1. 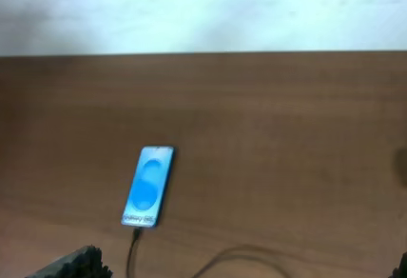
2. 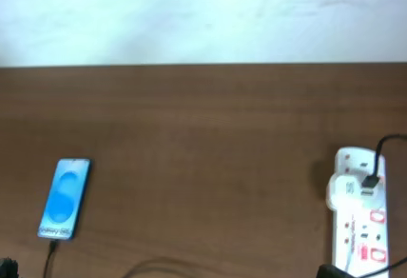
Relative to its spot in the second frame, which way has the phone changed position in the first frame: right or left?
Right

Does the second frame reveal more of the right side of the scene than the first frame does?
Yes

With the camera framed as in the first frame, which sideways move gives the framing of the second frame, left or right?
Right

